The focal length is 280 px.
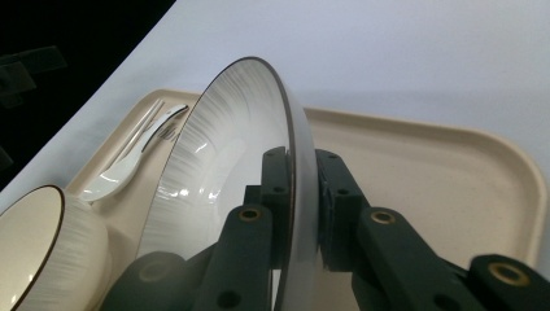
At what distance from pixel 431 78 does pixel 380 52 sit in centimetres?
5.0

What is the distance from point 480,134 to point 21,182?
1.897ft

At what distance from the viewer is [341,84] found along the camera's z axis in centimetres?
22.0

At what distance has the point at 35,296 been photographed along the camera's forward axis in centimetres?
15.3

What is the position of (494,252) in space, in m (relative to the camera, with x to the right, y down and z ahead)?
(0.094, 0.041, 0.119)

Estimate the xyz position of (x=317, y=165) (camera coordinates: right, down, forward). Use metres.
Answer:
(0.014, 0.003, 0.095)

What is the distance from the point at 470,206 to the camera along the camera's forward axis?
0.133m

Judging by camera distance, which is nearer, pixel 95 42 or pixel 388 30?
pixel 388 30

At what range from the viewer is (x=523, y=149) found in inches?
5.41

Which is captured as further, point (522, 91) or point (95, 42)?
point (95, 42)

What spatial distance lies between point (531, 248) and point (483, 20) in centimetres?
15.8

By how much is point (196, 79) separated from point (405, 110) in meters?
0.246

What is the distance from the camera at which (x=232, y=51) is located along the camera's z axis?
33.5 cm

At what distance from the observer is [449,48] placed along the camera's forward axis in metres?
0.191

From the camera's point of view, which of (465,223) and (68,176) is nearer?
(465,223)

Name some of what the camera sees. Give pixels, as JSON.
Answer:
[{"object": "plate", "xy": [214, 161]}]

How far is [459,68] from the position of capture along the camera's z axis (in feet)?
0.586

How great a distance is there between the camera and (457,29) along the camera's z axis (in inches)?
7.75
